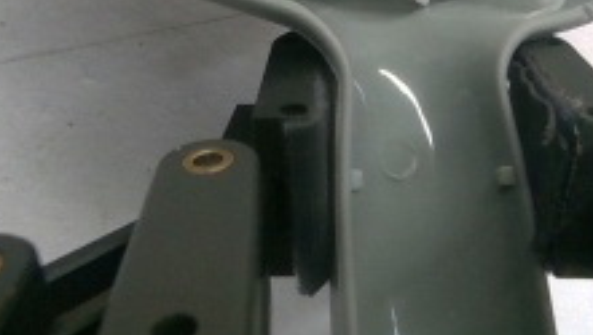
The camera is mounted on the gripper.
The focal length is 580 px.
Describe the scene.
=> A glossy grey-green plastic piece that widens toward the top sits between dark gripper parts. A dark grey arm with a brass-lined hole is on the left. The floor behind is pale grey.
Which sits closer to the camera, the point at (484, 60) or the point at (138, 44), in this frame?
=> The point at (484, 60).
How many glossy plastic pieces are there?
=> There is one glossy plastic piece.
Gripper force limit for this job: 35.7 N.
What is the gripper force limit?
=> 35.7 N
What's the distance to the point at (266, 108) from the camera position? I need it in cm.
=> 7.9 cm.
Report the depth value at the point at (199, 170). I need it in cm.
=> 7.4 cm.
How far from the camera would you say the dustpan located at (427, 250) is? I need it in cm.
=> 8.0 cm.
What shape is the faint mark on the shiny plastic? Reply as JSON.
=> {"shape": "circle"}
